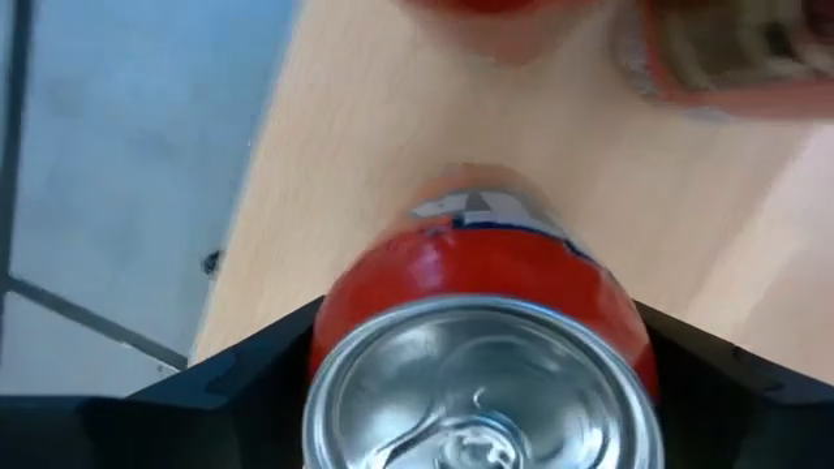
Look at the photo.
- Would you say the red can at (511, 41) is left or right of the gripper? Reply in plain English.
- I'm going with right.
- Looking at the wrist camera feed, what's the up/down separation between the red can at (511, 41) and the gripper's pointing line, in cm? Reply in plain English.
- I'd say 7.1 cm up.
